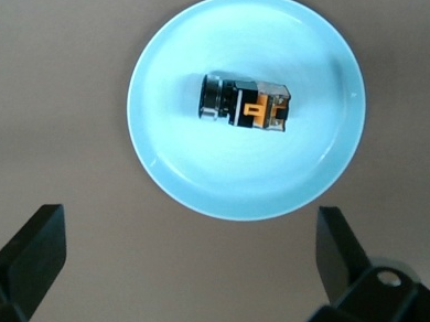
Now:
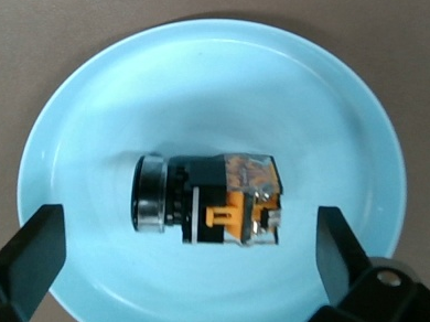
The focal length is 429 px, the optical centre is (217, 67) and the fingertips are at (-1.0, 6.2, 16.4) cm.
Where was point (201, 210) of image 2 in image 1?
[242, 104]
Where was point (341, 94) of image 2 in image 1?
[329, 47]
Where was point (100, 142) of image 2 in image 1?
[179, 66]
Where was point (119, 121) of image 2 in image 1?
[191, 54]
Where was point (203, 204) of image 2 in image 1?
[243, 101]
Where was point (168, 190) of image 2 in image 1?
[222, 94]
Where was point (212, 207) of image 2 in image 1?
[248, 104]
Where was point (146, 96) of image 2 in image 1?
[208, 40]
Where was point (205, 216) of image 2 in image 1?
[244, 108]
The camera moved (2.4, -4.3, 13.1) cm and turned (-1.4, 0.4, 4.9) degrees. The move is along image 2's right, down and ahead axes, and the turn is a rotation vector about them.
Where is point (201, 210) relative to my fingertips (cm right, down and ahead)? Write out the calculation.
Same point in image 1: (242, 104)
Lens distortion: small
Corrected for the turn = (242, 104) rotated by (1.4, -0.4, -4.9) degrees = (242, 91)
Parallax in y = 91 - 210 = -119 px
Pixels from centre = 91 - 67 = 24 px
Depth = (focal length · move down - pixels from centre · move ahead) / parallax = (429 · (-4.3) - 24 · 13.1) / (-119) = (-1844.7 - 314.4) / (-119) = -2159.1 / (-119) = 18.1 cm
Right of the camera = (x - centre x) · depth / focal length = (201 - 217) · 18.1 / 429 = -0.7 cm
Down from the camera = (y - centre y) · depth / focal length = (210 - 67) · 18.1 / 429 = 6.0 cm
Offset = (right, down, depth) - fingertips = (-0.7, 6.0, 18.1) - (-1.0, 6.2, 16.4) = (0.3, -0.2, 1.7) cm
Between the fingers? no
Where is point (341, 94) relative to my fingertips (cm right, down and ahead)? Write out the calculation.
Same point in image 1: (329, 47)
Lens distortion: small
Corrected for the turn = (329, 47) rotated by (1.4, -0.4, -4.9) degrees = (323, 27)
Parallax in y = 27 - 94 = -67 px
Pixels from centre = 27 - 67 = -40 px
Depth = (focal length · move down - pixels from centre · move ahead) / parallax = (429 · (-4.3) - (-40) · 13.1) / (-67) = (-1844.7 - (-524)) / (-67) = -1320.7 / (-67) = 19.7 cm
Right of the camera = (x - centre x) · depth / focal length = (341 - 217) · 19.7 / 429 = 5.7 cm
Down from the camera = (y - centre y) · depth / focal length = (94 - 67) · 19.7 / 429 = 1.2 cm
Offset = (right, down, depth) - fingertips = (5.7, 1.2, 19.7) - (-1.0, 6.2, 16.4) = (6.7, -5.0, 3.3) cm
Between the fingers? no
